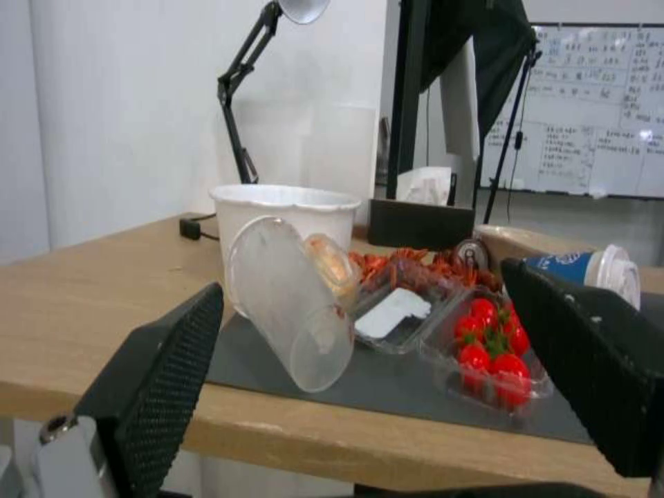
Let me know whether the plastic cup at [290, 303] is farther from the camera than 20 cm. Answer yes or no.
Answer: yes
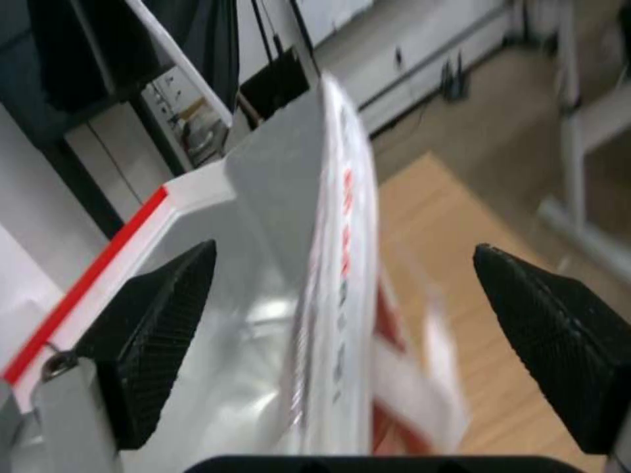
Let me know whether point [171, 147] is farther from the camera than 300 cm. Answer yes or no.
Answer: no
